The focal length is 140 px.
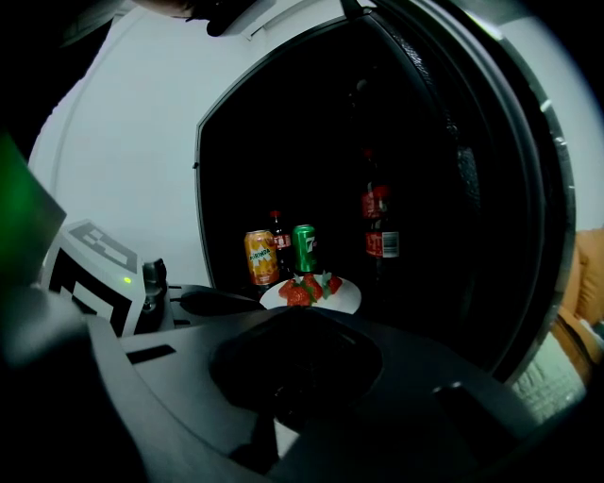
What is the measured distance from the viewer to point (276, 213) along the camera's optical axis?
32.4 centimetres

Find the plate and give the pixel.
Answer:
[345, 301]

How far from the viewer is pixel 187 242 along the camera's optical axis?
1.418 feet

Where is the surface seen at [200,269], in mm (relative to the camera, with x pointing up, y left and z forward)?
(-114, 389, 470)

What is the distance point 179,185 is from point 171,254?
24.7cm

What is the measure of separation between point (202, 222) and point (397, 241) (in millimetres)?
297

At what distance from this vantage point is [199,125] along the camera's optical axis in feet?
0.662

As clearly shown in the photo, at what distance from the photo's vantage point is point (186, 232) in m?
0.431

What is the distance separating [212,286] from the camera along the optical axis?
0.783 ft

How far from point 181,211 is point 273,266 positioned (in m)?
0.427

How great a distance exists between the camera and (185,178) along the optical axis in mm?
417

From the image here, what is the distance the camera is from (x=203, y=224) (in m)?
0.221

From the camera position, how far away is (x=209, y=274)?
236 millimetres

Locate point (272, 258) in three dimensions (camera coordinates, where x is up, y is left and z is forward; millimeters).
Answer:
(-39, 60, 276)
